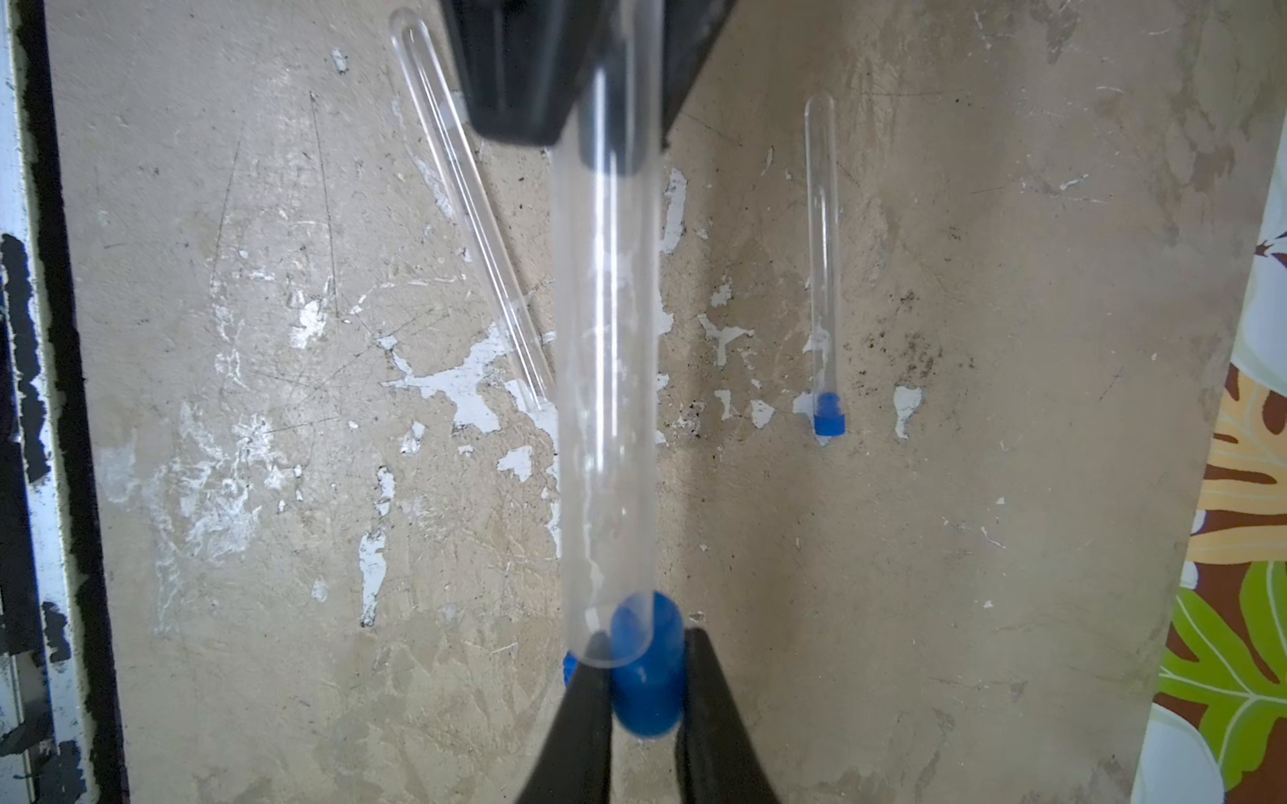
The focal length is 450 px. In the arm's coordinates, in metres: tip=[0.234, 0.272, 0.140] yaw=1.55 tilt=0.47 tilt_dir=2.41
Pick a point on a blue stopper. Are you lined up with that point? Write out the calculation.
Blue stopper: at (647, 689)
Going straight down, the gripper lands at: (643, 657)
Gap right in the image: about -0.004 m
Gap up in the image: about 0.006 m (as if seen from straight overhead; perspective puts the point's pixel below the landing spot)
Image right, in the arm's axes = (cos(yaw), sin(yaw)) = (cos(1.55), sin(1.55)) = (0.021, 1.000)
Image up, in the arm's axes = (-sin(yaw), cos(yaw)) = (-1.000, 0.021)
Move = gap right * image right + gap up * image up = -0.004 * (0.021, 1.000) + 0.006 * (-1.000, 0.021) = (-0.006, -0.004) m
New position = tip + move = (0.234, 0.272) + (-0.006, -0.004) = (0.228, 0.268) m
Length of the move = sqrt((-0.006)^2 + (-0.004)^2) = 0.007 m
Lined up (within 0.02 m)? 0.007 < 0.02, so yes
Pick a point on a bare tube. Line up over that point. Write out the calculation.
Bare tube: at (477, 208)
Going straight down, the gripper lands at: (643, 657)
Gap right in the image: about -0.033 m
Gap up in the image: about 0.114 m
Image right, in the arm's axes = (cos(yaw), sin(yaw)) = (cos(1.55), sin(1.55)) = (0.021, 1.000)
Image up, in the arm's axes = (-sin(yaw), cos(yaw)) = (-1.000, 0.021)
Move = gap right * image right + gap up * image up = -0.033 * (0.021, 1.000) + 0.114 * (-1.000, 0.021) = (-0.115, -0.031) m
New position = tip + move = (0.234, 0.272) + (-0.115, -0.031) = (0.119, 0.241) m
Length of the move = sqrt((-0.115)^2 + (-0.031)^2) = 0.119 m
Already lined up (within 0.02 m)? 0.119 >= 0.02, so no
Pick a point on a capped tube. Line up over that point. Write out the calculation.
Capped tube: at (822, 244)
Going straight down, the gripper lands at: (643, 657)
Gap right in the image: about 0.138 m
Gap up in the image: about 0.110 m
Image right, in the arm's axes = (cos(yaw), sin(yaw)) = (cos(1.55), sin(1.55)) = (0.021, 1.000)
Image up, in the arm's axes = (-sin(yaw), cos(yaw)) = (-1.000, 0.021)
Move = gap right * image right + gap up * image up = 0.138 * (0.021, 1.000) + 0.110 * (-1.000, 0.021) = (-0.107, 0.140) m
New position = tip + move = (0.234, 0.272) + (-0.107, 0.140) = (0.127, 0.412) m
Length of the move = sqrt((-0.107)^2 + 0.140^2) = 0.176 m
Already lined up (within 0.02 m)? 0.176 >= 0.02, so no
